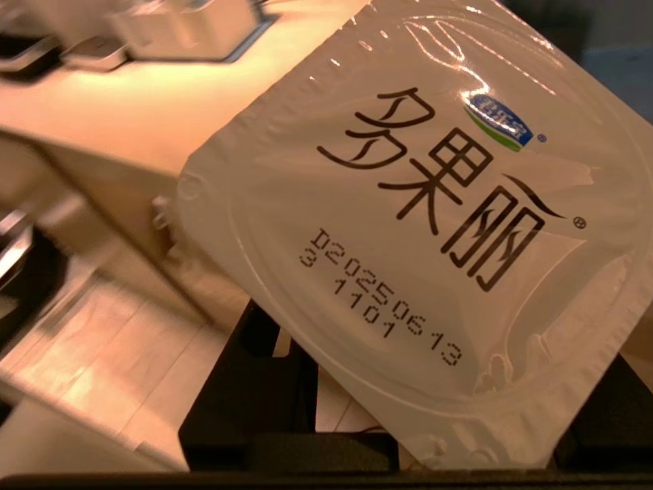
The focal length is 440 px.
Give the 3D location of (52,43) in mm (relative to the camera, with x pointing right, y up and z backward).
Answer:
(-659, 486, -1128)

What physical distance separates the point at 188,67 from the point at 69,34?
0.418 m

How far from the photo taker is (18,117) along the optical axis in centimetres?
100.7

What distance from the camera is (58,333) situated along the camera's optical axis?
1.919m

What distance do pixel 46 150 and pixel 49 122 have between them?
63 millimetres

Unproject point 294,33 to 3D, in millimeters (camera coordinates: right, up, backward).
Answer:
(-63, 432, -911)

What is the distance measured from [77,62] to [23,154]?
0.244 metres

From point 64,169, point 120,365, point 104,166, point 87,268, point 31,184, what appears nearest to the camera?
point 104,166

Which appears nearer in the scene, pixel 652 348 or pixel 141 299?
pixel 652 348

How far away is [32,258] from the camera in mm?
1999

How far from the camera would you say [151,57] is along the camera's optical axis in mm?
1007

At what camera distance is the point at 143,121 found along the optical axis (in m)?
0.836

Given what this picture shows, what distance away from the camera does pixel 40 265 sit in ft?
6.615

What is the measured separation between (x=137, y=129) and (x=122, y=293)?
128.0cm

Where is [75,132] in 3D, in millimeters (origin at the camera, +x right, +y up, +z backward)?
(-474, 214, -885)

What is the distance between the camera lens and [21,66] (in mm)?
1090

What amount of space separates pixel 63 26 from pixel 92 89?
25.4cm

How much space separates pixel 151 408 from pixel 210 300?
0.507 metres

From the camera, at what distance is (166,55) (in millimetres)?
978

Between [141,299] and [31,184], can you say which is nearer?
[31,184]

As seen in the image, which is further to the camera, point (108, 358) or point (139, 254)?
point (108, 358)

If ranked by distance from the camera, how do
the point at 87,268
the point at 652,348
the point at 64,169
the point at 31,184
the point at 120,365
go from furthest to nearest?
the point at 87,268 → the point at 120,365 → the point at 31,184 → the point at 64,169 → the point at 652,348

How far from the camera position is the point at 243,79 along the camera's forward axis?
84.0cm
